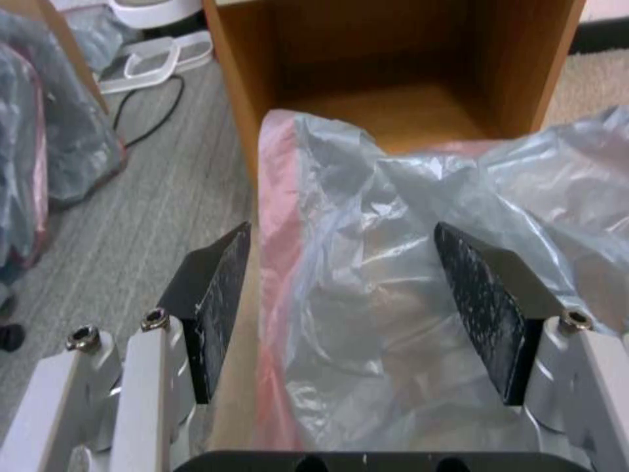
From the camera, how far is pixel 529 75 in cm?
41.0

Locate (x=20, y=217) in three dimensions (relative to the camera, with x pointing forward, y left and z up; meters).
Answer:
(0.537, 0.496, 0.022)

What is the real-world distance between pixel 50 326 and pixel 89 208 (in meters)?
0.205

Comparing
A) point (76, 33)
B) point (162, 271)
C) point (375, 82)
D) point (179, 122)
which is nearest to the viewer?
point (162, 271)

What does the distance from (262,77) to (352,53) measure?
238 mm

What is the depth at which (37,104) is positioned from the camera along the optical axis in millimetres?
561

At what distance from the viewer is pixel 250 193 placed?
0.601 m

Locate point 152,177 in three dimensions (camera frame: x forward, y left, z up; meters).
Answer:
(0.665, 0.336, 0.091)

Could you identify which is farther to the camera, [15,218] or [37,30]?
[37,30]

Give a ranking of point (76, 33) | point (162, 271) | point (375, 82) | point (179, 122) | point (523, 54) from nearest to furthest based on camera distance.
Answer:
point (523, 54), point (162, 271), point (375, 82), point (179, 122), point (76, 33)

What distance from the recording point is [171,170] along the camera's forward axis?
67.1 cm

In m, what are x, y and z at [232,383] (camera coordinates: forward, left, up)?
(0.419, 0.108, -0.145)

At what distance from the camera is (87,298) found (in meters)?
0.523

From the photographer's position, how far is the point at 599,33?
2.236 feet

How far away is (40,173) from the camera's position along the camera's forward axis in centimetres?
56.6

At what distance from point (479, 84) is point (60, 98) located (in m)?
0.809

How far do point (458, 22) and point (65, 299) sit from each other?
0.798 meters

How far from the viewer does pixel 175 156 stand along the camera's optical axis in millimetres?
693

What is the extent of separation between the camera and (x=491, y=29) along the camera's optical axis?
1.671ft

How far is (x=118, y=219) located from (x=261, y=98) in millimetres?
340

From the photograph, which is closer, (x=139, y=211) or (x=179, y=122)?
(x=139, y=211)

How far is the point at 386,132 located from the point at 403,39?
21.1 centimetres

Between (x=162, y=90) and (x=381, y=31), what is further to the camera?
(x=162, y=90)
